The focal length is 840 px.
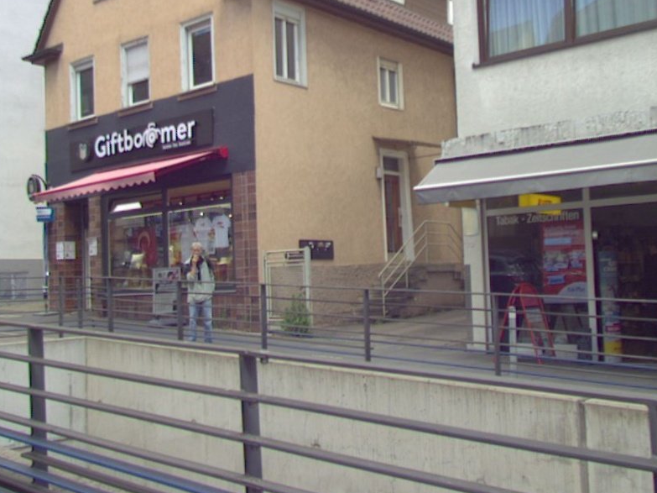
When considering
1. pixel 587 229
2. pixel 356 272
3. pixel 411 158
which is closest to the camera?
pixel 587 229

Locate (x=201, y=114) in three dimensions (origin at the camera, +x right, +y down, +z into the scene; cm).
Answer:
(-258, -260, 1675)

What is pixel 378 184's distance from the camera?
62.6 feet

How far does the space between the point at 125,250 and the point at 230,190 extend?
309 cm

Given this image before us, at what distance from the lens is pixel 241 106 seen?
1622 centimetres

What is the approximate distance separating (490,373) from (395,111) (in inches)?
400

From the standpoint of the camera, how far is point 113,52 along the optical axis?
61.8 feet

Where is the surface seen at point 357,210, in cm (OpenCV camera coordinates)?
(60, -78, 1837)

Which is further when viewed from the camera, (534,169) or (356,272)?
(356,272)

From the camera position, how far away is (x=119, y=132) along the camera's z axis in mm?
18455

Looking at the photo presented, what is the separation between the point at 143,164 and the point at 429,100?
24.5 feet

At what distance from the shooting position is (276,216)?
16321mm

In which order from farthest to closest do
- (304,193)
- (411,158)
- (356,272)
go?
(411,158) → (356,272) → (304,193)

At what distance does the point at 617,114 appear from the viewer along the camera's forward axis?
35.5 feet

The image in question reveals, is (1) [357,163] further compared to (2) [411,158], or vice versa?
(2) [411,158]

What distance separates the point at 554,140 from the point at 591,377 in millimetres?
3026

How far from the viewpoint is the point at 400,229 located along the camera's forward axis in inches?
786

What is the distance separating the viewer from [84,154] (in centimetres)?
1922

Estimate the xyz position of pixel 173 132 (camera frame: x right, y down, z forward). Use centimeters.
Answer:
(-323, -230, 1717)

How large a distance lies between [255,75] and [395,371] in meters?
7.32

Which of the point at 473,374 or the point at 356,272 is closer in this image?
the point at 473,374

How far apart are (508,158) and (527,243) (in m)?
1.86

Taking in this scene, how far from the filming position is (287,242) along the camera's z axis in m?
16.5
